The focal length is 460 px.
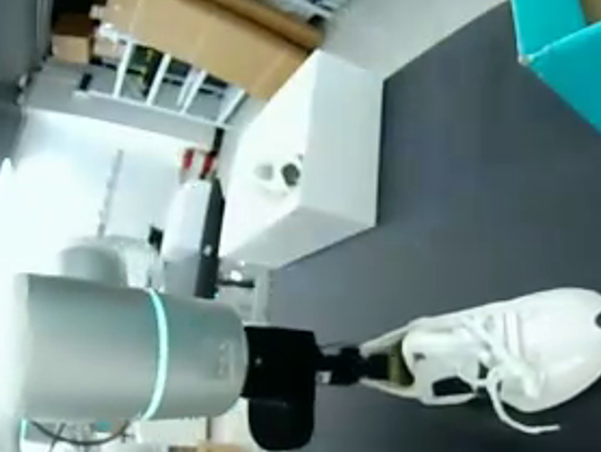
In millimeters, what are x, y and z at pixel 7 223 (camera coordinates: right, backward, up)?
(-3349, -4461, 215)

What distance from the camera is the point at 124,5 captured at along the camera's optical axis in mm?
3251

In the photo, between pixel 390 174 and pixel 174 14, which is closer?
pixel 390 174

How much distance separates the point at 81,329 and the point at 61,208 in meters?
5.25

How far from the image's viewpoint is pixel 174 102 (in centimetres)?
554.7

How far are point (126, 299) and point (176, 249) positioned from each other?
1.80 metres

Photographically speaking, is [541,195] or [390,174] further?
[390,174]

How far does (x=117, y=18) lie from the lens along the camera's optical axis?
133.79 inches

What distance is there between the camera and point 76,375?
255mm

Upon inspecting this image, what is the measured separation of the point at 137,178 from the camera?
5.33 meters

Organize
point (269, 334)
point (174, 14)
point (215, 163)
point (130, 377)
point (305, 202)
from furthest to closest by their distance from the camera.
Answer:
point (215, 163)
point (174, 14)
point (305, 202)
point (269, 334)
point (130, 377)

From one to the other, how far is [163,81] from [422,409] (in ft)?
18.91

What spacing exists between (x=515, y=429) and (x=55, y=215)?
5.32 metres

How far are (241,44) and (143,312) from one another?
3.63m

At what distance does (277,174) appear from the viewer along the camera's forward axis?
3.150 ft

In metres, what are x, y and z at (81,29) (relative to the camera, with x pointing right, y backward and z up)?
(-2.472, -4.331, 2.257)

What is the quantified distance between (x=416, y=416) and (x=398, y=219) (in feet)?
0.96

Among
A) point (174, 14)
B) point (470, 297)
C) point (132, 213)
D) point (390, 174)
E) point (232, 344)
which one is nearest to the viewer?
point (232, 344)

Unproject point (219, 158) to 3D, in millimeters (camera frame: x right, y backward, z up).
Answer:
(-1017, -5641, 851)

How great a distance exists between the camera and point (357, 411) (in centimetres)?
65.2

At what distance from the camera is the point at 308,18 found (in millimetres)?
3767

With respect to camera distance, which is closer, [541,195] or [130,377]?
[130,377]

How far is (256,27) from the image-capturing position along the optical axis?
3.46m
